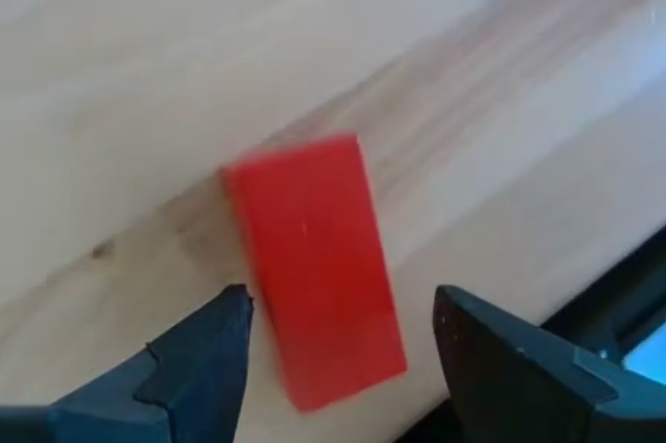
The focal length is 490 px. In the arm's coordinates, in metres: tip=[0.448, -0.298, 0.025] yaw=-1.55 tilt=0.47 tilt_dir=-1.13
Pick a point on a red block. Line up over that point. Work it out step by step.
Red block: at (315, 288)
Going straight down, the gripper lands at: (330, 308)
Offset right in the image ≈ -0.004 m
Offset up in the image ≈ 0.005 m
Image right, in the arm's axes = (cos(yaw), sin(yaw)) = (cos(-1.55), sin(-1.55)) = (0.021, -1.000)
Image up, in the arm's axes = (-sin(yaw), cos(yaw)) = (1.000, 0.021)
Move = offset right × image right + offset up × image up = -0.004 × (0.021, -1.000) + 0.005 × (1.000, 0.021) = (0.005, 0.004) m
Goal = tip + move = (0.448, -0.298) + (0.005, 0.004) = (0.453, -0.294) m
Distance to move = √(0.005² + 0.004²) = 0.006 m
Lined up already (within 0.02 m)? 0.006 < 0.02, so yes
